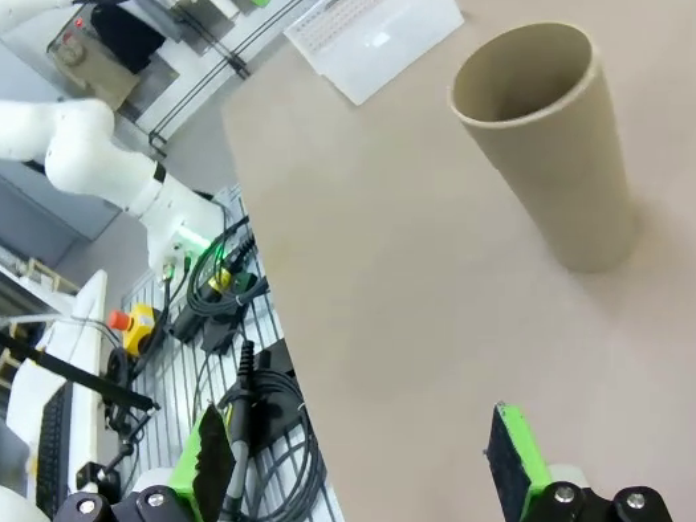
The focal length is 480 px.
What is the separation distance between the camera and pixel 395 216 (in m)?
0.466

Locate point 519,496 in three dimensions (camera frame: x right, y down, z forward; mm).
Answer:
(39, 54, 98)

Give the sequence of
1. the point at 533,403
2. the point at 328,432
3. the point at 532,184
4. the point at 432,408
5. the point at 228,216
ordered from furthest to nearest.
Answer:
the point at 228,216, the point at 328,432, the point at 432,408, the point at 533,403, the point at 532,184

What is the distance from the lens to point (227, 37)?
367.1cm

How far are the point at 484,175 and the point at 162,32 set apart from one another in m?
3.844

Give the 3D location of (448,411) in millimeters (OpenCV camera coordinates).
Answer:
(71, 106, 326)

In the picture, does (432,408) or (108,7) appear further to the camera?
(108,7)

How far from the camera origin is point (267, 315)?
2.428 ft

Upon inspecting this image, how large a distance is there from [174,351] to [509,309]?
69.3cm

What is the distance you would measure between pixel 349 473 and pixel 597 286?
0.229 meters

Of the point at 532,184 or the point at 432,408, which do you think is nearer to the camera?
the point at 532,184

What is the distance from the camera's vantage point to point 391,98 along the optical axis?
58.4 centimetres

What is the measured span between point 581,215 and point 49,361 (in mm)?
629

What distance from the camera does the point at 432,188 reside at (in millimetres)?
454

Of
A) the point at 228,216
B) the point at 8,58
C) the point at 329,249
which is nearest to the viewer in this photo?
the point at 329,249

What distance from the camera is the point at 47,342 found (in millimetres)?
1182

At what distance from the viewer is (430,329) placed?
1.227 feet

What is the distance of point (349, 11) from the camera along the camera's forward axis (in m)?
0.776

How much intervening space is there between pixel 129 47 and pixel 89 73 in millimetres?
394

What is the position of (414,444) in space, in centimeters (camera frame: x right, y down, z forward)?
(4.8, 13.2, 32.8)

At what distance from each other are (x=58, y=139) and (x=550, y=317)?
30.67 inches

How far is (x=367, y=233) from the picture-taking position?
478mm

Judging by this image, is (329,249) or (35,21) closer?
(329,249)
